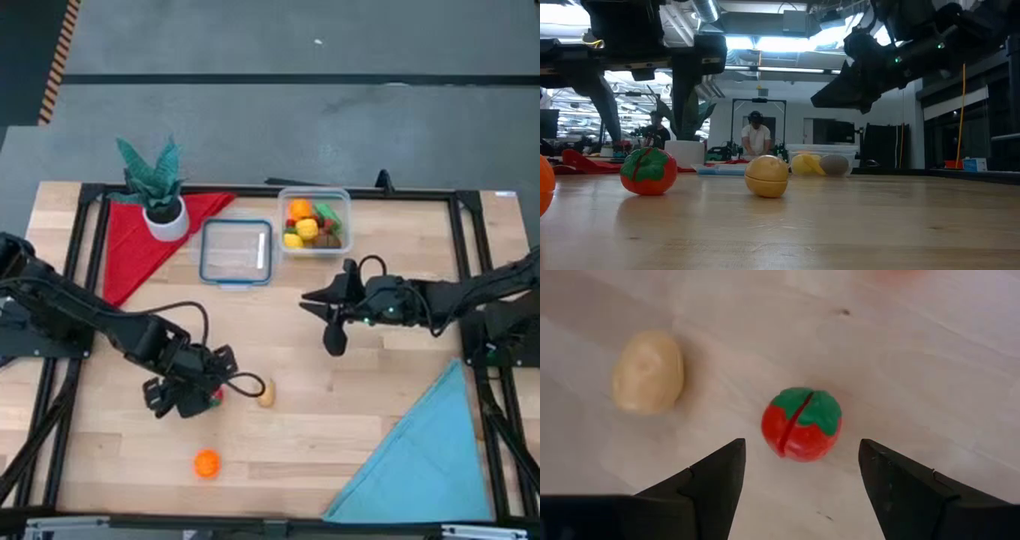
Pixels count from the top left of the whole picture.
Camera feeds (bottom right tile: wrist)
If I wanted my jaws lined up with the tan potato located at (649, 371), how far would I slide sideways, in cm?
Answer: Left 9.4 centimetres.
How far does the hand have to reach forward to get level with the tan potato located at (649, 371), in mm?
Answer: Around 53 millimetres.
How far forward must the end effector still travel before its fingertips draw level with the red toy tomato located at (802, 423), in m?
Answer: Around 0.017 metres.
